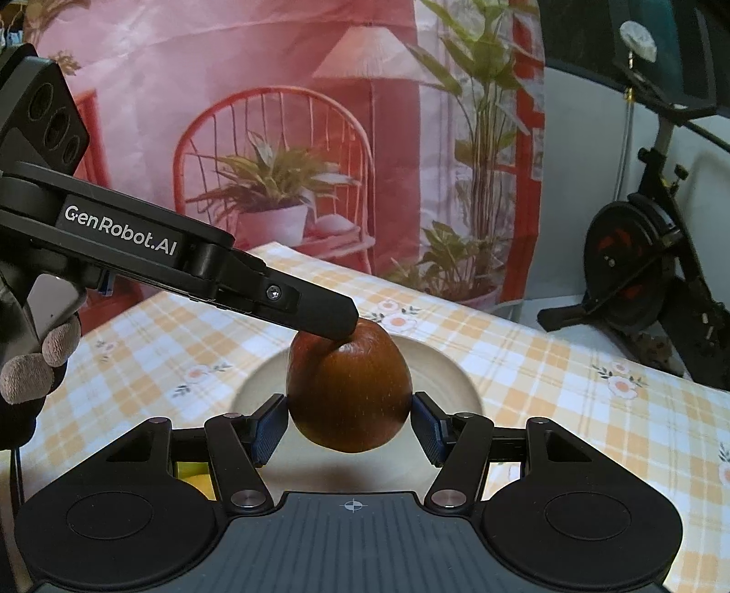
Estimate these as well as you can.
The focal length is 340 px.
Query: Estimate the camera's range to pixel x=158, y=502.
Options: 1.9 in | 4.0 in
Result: 1.9 in
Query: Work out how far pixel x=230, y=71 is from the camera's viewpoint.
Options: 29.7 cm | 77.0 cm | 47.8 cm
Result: 47.8 cm
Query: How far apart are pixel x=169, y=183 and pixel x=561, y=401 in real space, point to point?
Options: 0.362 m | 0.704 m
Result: 0.704 m
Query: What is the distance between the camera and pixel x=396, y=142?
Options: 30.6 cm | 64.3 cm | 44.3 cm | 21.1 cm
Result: 64.3 cm
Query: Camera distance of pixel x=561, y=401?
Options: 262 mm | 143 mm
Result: 262 mm
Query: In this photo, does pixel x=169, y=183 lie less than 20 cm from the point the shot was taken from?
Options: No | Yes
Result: No
